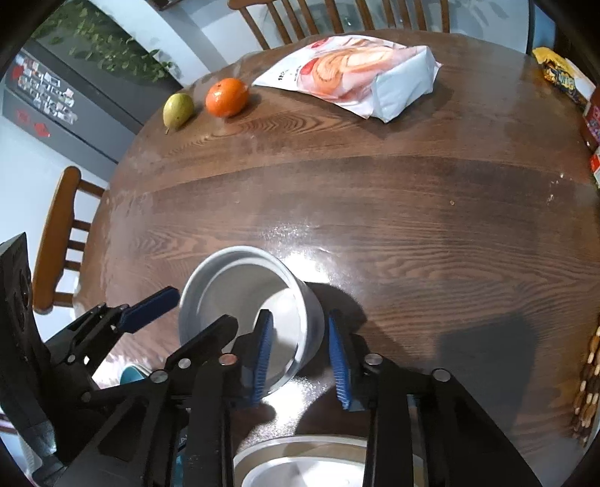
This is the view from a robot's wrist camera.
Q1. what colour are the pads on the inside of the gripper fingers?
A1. The finger pads are blue.

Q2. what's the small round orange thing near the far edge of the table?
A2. an orange or similar citrus fruit

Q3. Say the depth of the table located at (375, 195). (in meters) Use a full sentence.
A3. Looking through the camera, the table located at (375, 195) is about 0.169 m away.

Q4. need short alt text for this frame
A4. Robot gripper over a round wooden table

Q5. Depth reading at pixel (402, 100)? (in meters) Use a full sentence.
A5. From the viewpoint of this photo, pixel (402, 100) is 0.154 m away.

